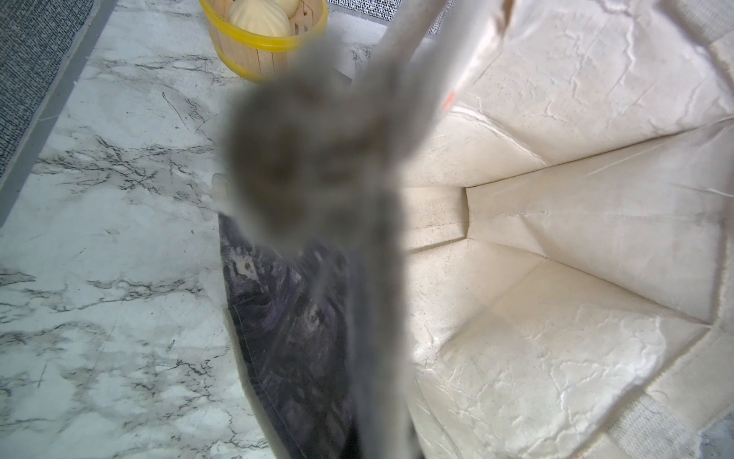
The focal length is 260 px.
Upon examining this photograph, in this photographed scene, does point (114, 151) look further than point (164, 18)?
No

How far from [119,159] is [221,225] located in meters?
0.133

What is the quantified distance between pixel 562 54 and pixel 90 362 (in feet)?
1.331

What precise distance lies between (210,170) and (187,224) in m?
0.068

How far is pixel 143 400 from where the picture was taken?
0.232 meters

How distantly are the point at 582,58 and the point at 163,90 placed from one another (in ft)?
1.409

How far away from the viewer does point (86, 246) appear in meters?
0.257

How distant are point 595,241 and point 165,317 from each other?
14.86 inches

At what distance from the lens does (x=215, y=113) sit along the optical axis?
333 mm

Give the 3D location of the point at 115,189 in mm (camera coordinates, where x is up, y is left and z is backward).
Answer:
(44, 282, -278)

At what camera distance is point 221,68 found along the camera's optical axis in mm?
356

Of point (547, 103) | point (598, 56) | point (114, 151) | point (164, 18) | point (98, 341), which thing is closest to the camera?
point (598, 56)

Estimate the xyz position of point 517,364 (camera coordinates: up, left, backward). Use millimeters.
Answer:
(-88, -102, -184)

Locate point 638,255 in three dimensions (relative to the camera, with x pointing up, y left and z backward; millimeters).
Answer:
(-14, -168, -163)

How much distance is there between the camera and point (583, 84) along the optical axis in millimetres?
125

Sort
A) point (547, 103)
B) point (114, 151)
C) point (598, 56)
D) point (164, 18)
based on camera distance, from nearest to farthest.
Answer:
point (598, 56) → point (547, 103) → point (114, 151) → point (164, 18)

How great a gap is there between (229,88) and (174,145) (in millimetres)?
104

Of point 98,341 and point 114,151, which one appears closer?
point 98,341

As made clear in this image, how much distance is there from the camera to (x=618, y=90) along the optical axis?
0.124 m

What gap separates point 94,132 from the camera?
29.1cm

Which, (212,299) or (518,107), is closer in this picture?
(518,107)

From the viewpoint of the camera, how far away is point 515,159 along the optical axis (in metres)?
0.200

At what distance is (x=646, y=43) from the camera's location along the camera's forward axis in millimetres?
103
